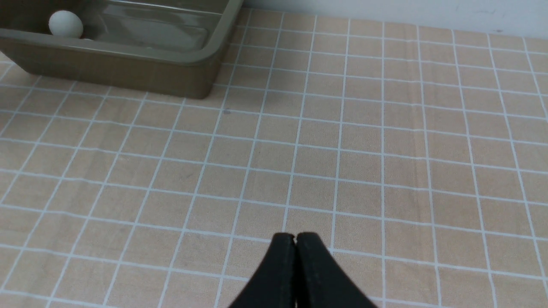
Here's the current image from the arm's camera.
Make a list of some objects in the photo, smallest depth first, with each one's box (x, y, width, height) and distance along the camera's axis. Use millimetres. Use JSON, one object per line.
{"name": "white ball", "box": [48, 10, 35, 28], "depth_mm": 501}
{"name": "brown plastic tray", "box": [0, 0, 243, 98], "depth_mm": 525}

